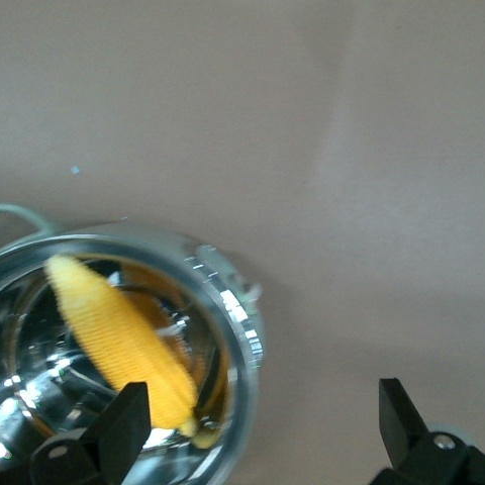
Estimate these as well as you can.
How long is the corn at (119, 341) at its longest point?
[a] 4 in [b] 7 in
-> b
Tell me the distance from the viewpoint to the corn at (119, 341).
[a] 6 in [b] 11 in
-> b
